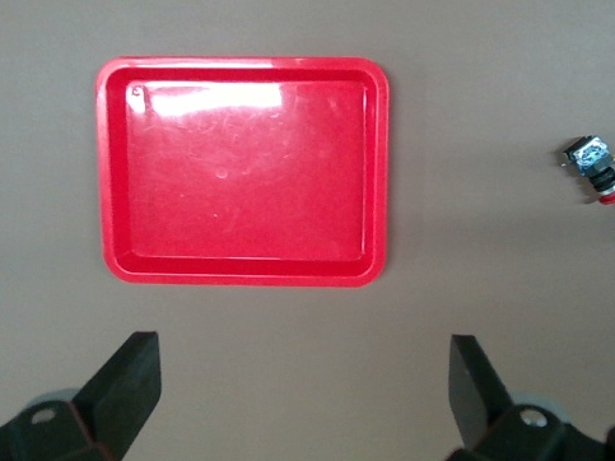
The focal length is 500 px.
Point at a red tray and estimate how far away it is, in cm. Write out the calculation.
Pixel: (243, 164)
Opposite edges: (99, 171), (386, 171)
Size in pixels = 386 - 99 = 287 px
True size ≈ 33.2 cm
Depth = focal length · true size / size in pixels = 500 · 33.2 / 287 = 57.8 cm
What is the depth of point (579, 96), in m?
0.581
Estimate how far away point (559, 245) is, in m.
0.603
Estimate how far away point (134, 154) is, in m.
0.592
